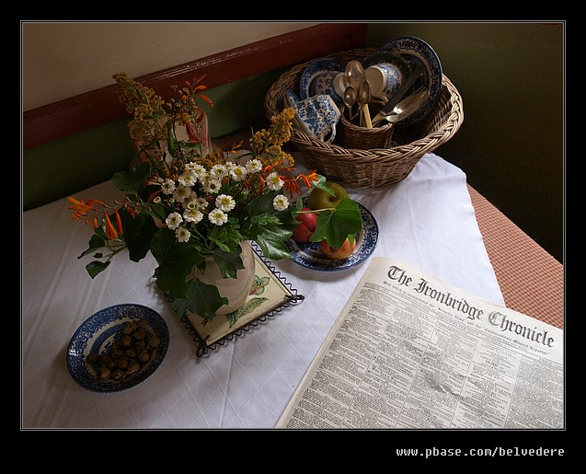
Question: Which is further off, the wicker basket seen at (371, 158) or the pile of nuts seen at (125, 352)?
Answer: wicker basket

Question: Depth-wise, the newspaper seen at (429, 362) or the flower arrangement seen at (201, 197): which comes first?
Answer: flower arrangement

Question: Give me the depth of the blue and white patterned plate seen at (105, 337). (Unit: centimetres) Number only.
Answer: 91.5

